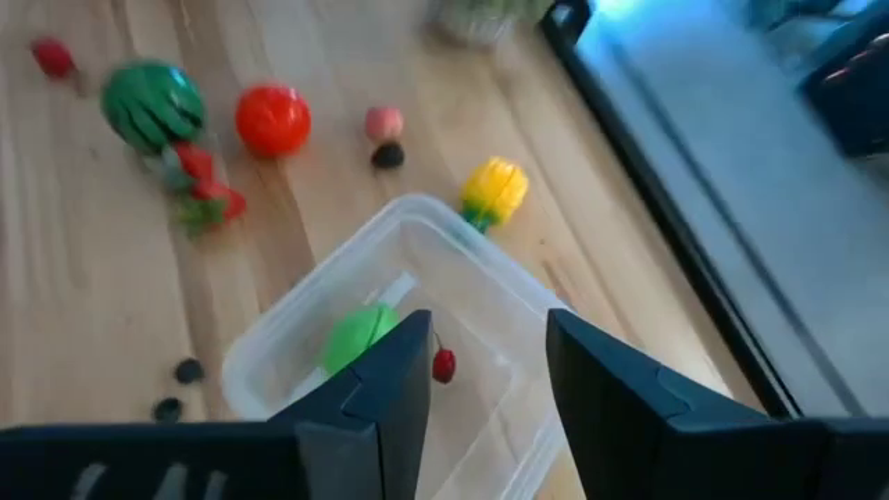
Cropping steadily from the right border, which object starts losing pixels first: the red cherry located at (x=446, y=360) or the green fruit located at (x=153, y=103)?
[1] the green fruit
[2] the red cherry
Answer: [2] the red cherry
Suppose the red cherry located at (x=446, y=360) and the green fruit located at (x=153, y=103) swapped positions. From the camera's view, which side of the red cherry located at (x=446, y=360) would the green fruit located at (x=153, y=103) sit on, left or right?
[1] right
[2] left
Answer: [1] right
